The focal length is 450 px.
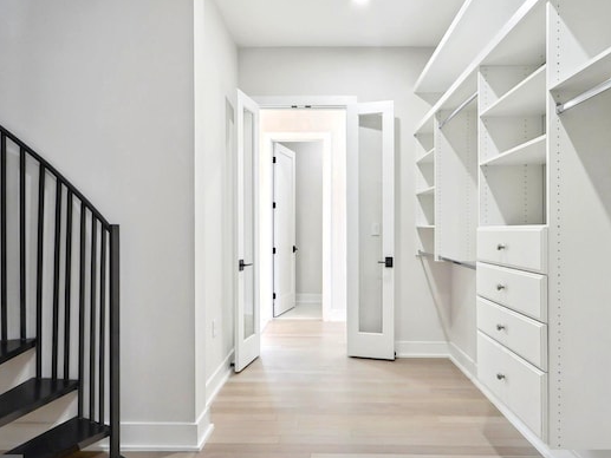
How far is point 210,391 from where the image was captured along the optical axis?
10.1 feet

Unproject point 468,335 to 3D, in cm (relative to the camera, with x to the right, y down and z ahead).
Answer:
(130, 85, 353)

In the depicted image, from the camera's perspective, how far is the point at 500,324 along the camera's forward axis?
202 cm

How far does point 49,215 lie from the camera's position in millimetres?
2360

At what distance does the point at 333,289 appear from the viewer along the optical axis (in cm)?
576

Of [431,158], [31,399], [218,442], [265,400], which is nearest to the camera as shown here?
[31,399]

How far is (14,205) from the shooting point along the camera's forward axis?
2378mm

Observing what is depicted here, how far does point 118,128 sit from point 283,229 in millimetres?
3871

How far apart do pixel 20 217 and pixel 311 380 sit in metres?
2.22

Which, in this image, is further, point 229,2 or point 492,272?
point 229,2

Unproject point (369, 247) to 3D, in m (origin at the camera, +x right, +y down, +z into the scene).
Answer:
(0.59, 0.17, 4.09)

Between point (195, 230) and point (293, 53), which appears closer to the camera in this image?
point (195, 230)

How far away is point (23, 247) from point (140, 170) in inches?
26.8

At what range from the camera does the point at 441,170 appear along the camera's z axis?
3255 mm

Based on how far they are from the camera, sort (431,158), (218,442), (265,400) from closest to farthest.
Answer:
1. (218,442)
2. (265,400)
3. (431,158)

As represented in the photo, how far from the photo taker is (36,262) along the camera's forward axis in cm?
236

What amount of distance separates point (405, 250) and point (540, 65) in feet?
6.91

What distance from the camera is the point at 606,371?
5.39 ft

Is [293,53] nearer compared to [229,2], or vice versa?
[229,2]

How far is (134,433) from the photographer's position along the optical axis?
7.79 ft

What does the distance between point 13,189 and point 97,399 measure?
117cm

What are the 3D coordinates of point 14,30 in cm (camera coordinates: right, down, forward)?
(-152, -104, 240)

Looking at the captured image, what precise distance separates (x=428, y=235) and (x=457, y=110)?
4.46 ft
